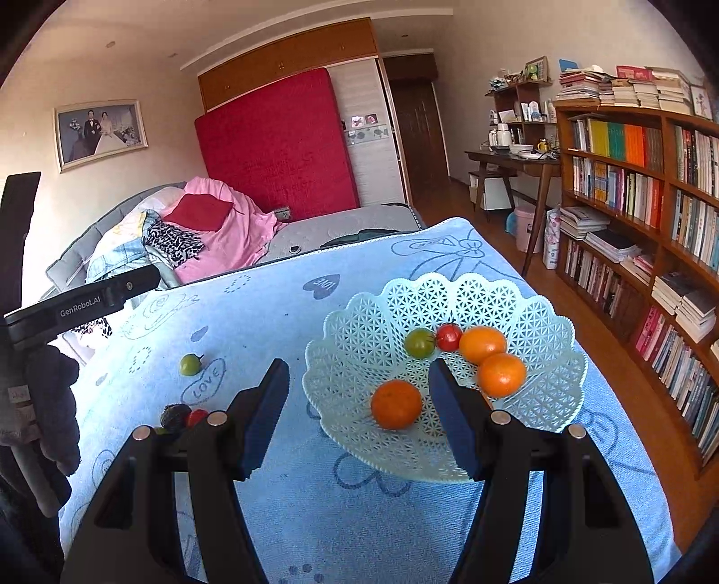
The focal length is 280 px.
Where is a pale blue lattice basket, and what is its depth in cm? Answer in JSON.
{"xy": [360, 351], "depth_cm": 25.0}
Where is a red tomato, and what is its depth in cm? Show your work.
Pixel: (448, 335)
Edges: (444, 351), (451, 323)
Size in the image = √((451 − 444)² + (351 − 323)²) = 29 px
Real size ≈ 2.7 cm
Distance from the camera = focal length × real size ÷ size in the image = 280 × 2.7 ÷ 29 = 26.1 cm
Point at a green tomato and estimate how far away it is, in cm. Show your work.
Pixel: (420, 341)
Edges: (403, 343), (434, 343)
Size in the image = 434 − 403 = 31 px
Real size ≈ 2.9 cm
Distance from the camera = focal length × real size ÷ size in the image = 280 × 2.9 ÷ 31 = 26.2 cm
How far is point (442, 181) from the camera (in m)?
4.72
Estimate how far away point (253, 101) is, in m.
2.46
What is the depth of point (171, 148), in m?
2.20
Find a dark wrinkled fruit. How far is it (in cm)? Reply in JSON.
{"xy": [173, 418], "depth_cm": 21.5}
